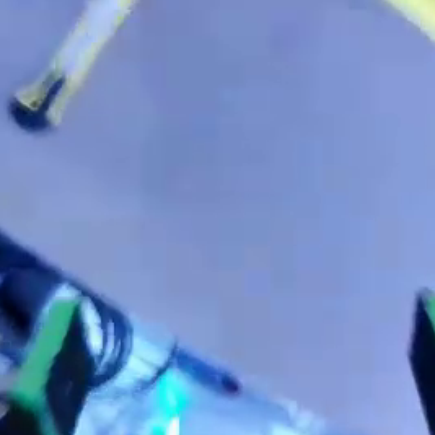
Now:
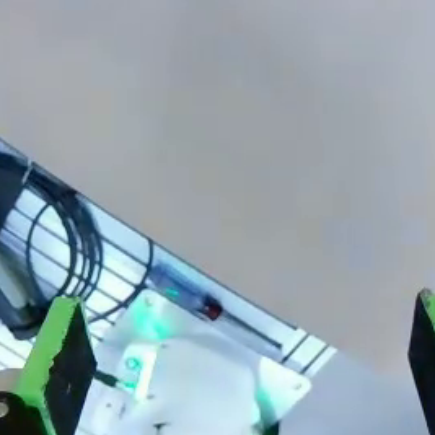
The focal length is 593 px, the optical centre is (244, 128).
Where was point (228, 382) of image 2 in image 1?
out of view
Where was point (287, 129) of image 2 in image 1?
[325, 272]
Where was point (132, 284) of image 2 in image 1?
[158, 366]
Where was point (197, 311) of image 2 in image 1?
[217, 388]
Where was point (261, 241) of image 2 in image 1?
[294, 358]
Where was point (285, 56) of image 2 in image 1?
[329, 214]
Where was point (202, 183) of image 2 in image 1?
[249, 314]
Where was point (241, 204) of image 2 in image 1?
[281, 330]
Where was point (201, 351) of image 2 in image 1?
[219, 423]
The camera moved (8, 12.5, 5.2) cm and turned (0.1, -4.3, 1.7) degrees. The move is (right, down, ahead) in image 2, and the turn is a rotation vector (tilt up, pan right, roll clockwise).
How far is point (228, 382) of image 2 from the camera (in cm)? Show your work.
In image 1: out of view, so can't triangulate
Estimated depth: about 60.9 cm
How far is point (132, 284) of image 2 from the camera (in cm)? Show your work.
In image 1: (158, 366)
Lens distortion: too large to triangulate
Estimated depth: about 64.3 cm
